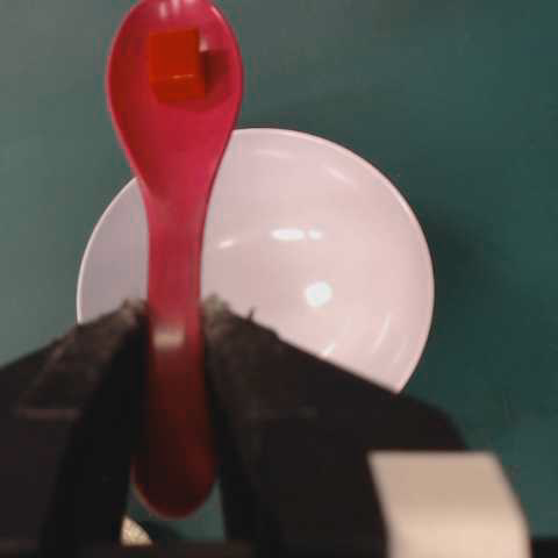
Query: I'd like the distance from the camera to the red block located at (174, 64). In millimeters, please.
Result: 166 millimeters
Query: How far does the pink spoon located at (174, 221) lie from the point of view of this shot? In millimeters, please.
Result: 164 millimeters
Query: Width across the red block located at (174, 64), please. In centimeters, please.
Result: 1.2 centimeters
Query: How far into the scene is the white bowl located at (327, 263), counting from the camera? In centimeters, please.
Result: 36.6 centimeters
